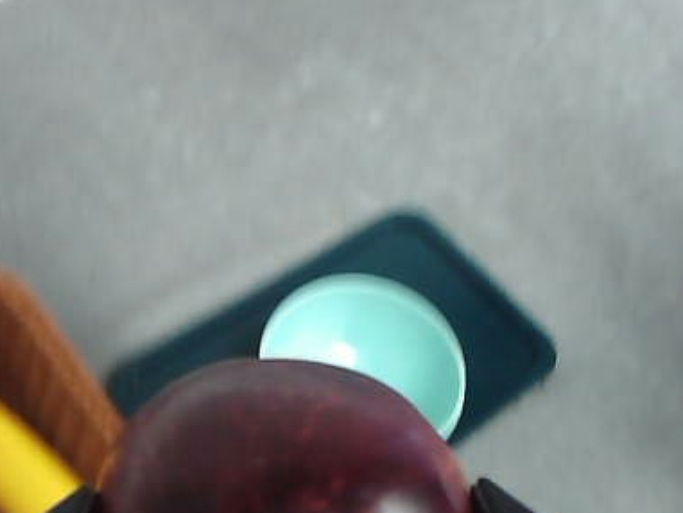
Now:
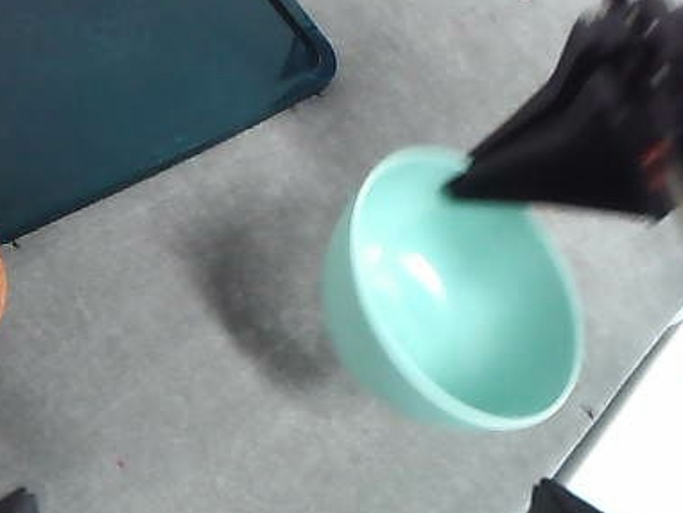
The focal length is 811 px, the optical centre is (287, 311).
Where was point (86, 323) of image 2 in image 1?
out of view
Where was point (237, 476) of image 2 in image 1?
out of view
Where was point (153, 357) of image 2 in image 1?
out of view
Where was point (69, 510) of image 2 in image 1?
out of view
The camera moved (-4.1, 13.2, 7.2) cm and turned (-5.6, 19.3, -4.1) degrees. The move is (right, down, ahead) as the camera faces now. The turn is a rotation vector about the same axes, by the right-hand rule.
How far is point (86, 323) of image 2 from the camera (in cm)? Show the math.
In image 1: out of view, so can't triangulate
Depth ≈ 36.6 cm
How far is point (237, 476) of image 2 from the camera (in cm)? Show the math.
In image 1: out of view, so can't triangulate
Depth ≈ 36.6 cm
